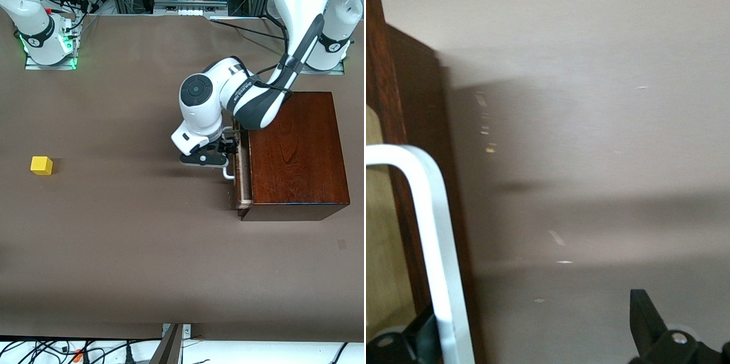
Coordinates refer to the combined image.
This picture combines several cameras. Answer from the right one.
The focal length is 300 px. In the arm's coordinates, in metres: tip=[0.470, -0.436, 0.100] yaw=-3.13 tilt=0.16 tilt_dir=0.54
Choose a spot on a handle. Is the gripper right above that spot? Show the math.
Handle: pixel (430, 234)
Where the gripper would land: (567, 235)
Error right in the image ~ -0.036 m
Error up in the image ~ 0.049 m
Image right, in the arm's axes = (cos(yaw), sin(yaw)) = (cos(-3.13), sin(-3.13)) = (-1.000, -0.012)
Image up, in the arm's axes = (-sin(yaw), cos(yaw)) = (0.012, -1.000)
Move = error right * image right + error up * image up = -0.036 * (-1.000, -0.012) + 0.049 * (0.012, -1.000) = (0.037, -0.049) m
Target = tip + move = (0.470, -0.436) + (0.037, -0.049) = (0.507, -0.485) m
Distance to move = sqrt(0.037**2 + (-0.049)**2) = 0.061 m
Lined up (within 0.02 m)? 0.061 >= 0.02, so no
